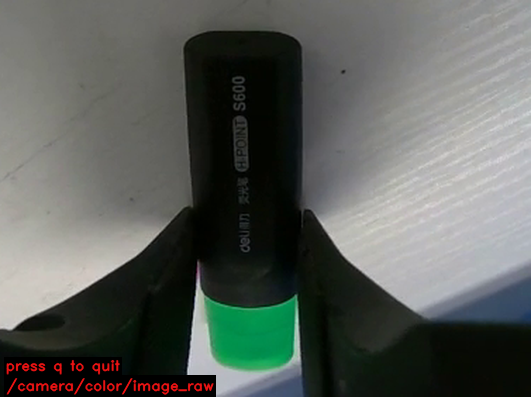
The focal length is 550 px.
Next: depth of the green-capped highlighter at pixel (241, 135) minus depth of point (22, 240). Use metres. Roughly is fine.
-0.04 m.
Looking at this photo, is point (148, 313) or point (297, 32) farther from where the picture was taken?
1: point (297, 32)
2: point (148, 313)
1
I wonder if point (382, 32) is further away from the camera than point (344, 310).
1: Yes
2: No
1
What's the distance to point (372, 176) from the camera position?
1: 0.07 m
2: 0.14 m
2
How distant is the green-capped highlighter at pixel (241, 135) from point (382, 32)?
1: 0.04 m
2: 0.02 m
1
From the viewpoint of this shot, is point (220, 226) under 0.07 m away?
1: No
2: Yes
1
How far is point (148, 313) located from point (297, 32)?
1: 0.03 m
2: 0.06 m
2
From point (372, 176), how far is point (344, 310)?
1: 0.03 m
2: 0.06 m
2
